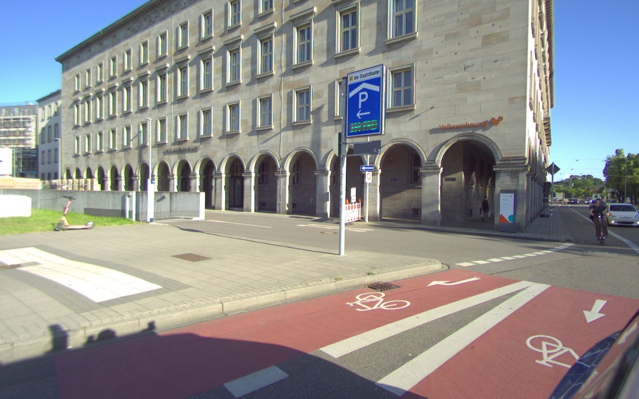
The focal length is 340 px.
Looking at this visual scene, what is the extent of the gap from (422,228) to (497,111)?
6.48 m

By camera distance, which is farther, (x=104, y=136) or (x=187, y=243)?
(x=104, y=136)

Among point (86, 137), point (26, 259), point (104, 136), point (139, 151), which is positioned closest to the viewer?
point (26, 259)

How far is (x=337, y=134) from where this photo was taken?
8.13 meters

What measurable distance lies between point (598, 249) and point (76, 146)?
5585 centimetres

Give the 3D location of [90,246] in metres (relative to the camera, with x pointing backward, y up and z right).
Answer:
(-8.66, -1.18, -5.93)

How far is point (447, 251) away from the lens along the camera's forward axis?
31.5 feet

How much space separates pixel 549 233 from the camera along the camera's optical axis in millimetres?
15240

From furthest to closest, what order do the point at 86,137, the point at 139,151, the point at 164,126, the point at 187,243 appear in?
the point at 86,137 > the point at 139,151 > the point at 164,126 > the point at 187,243

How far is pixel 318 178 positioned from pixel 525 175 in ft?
38.5

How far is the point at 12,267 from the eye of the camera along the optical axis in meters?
6.56

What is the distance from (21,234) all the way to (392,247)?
12024 millimetres

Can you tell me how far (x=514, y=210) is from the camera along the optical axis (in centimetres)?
1551

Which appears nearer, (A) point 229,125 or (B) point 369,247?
(B) point 369,247

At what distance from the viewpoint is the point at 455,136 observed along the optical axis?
56.5 ft

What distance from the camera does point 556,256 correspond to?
31.0 feet

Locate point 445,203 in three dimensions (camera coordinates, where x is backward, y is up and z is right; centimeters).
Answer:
(-2095, -23, 787)

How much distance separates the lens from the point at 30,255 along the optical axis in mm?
7600

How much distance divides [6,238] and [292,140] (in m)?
16.4

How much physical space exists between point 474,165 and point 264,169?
17.1 m

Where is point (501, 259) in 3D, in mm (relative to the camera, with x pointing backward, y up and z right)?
(-8632, -1468, 4663)

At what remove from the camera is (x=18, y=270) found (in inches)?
244

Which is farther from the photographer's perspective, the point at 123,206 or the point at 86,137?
the point at 86,137
